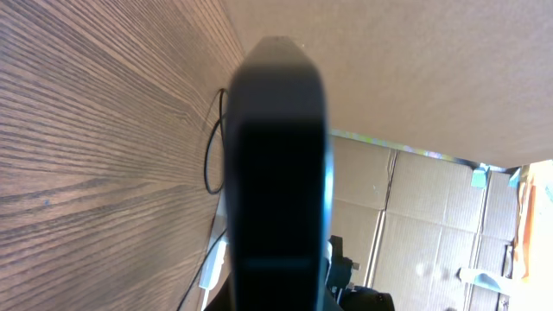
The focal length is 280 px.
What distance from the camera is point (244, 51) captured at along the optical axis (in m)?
0.517

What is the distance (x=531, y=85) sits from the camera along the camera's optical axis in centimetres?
42.9

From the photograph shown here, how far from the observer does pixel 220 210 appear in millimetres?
572

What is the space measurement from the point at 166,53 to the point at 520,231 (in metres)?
1.141

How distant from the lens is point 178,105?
1.079 feet

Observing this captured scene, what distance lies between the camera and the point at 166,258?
38.4 centimetres

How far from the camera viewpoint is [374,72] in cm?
49.9

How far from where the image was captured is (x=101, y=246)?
248 mm

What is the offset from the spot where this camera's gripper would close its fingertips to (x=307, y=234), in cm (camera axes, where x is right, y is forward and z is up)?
(0.7, -3.9, 1.8)

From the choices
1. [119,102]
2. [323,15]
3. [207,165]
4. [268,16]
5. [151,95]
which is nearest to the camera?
[119,102]

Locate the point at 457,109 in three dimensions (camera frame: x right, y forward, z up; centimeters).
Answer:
(36.6, 56.6, 9.5)

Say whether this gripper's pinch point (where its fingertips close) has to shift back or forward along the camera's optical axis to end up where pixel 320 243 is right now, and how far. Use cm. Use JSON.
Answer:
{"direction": "back", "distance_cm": 3.8}

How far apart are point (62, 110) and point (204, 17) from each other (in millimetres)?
219

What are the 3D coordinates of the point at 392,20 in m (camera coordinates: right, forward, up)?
(0.148, 0.358, 0.175)

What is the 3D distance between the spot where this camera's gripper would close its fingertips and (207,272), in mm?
528

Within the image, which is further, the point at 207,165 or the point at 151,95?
the point at 207,165

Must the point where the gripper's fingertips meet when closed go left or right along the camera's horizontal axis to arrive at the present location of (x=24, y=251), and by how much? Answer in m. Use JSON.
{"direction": "left", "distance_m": 0.159}

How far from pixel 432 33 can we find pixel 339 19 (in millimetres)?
124

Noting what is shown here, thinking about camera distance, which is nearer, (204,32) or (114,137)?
(114,137)

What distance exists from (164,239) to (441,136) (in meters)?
0.719

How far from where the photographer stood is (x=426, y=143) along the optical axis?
841 millimetres

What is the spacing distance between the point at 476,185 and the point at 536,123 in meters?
0.443

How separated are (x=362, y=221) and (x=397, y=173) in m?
0.205

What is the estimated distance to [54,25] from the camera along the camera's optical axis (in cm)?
16.5

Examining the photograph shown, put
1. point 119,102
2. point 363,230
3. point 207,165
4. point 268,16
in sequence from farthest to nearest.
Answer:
point 363,230
point 207,165
point 268,16
point 119,102

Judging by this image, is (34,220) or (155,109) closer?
(34,220)

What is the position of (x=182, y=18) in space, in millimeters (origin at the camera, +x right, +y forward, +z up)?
(-101, 298, 147)
